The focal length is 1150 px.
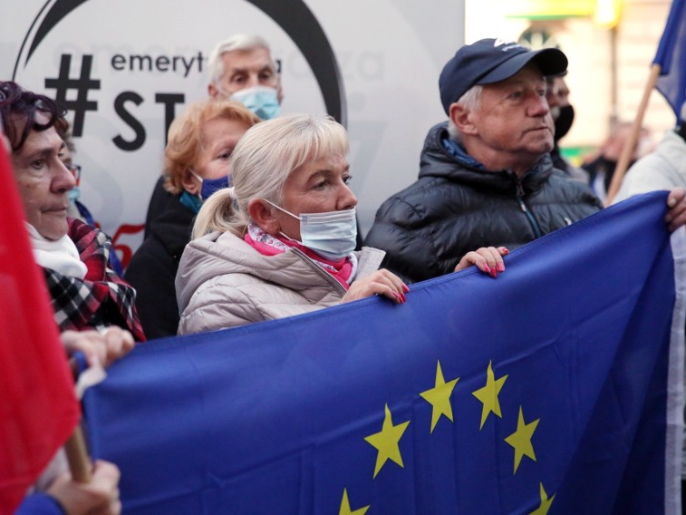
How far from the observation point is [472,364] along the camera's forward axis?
9.94ft

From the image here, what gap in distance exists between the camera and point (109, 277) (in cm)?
291

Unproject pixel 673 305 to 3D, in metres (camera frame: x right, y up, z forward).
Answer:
(1.06, -0.15, 3.69)

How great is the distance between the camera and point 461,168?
378cm

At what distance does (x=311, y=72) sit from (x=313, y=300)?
1.82 m

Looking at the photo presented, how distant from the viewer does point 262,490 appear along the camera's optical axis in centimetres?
245

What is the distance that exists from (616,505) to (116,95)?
2328mm

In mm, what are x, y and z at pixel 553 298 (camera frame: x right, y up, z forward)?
(612, -120, 3354)

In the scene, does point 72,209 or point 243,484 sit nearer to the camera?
point 243,484

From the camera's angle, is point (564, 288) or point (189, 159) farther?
point (189, 159)

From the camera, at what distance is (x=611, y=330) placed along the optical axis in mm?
3532

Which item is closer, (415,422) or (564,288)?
(415,422)

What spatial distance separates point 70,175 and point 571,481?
1697 millimetres

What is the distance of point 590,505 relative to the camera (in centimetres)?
343

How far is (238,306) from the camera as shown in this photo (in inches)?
114

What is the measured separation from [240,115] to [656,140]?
1245 centimetres

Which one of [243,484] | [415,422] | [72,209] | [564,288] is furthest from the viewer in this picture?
[72,209]

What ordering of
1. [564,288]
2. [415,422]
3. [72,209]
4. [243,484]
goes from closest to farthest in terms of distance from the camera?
[243,484]
[415,422]
[564,288]
[72,209]

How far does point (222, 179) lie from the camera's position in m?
4.14

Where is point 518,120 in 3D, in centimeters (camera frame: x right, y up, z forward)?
(59, 46, 384)

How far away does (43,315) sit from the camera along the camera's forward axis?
1.75m

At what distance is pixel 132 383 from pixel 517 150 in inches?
78.2

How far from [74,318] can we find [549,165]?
204cm
